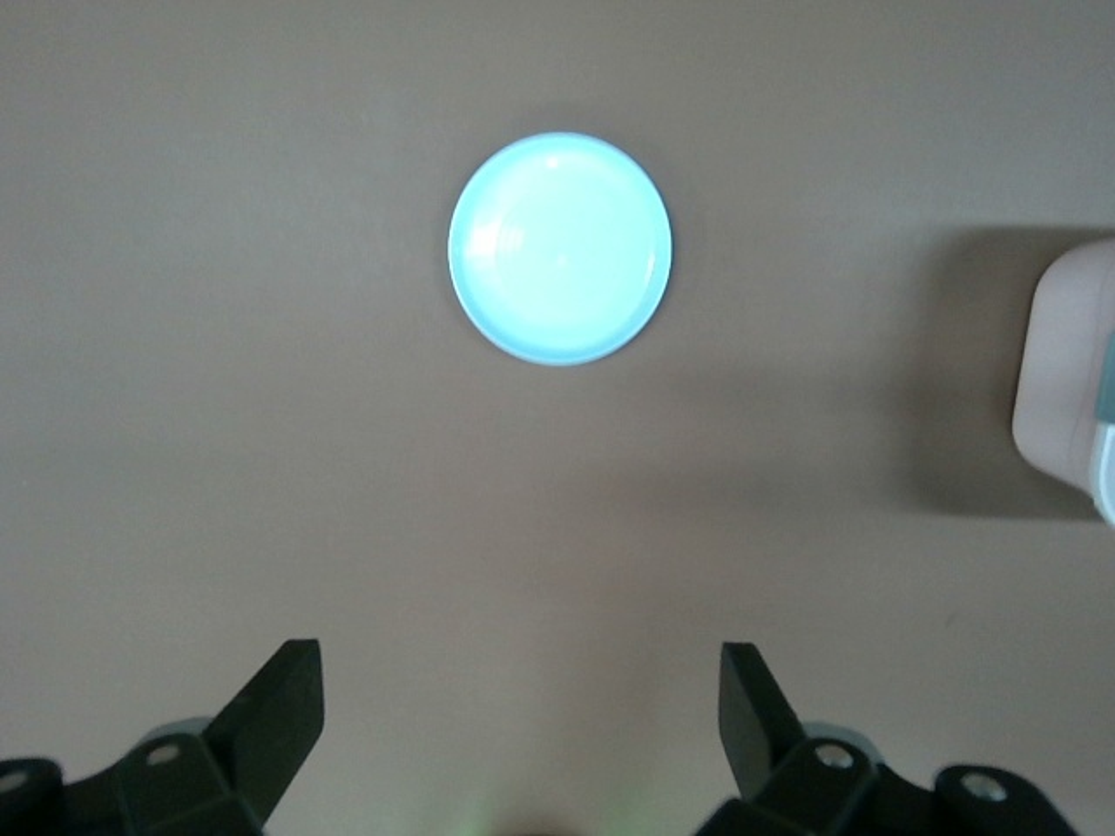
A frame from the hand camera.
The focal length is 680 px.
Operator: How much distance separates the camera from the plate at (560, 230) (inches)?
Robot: About 22.3 in
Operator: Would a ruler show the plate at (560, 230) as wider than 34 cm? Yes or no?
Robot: No
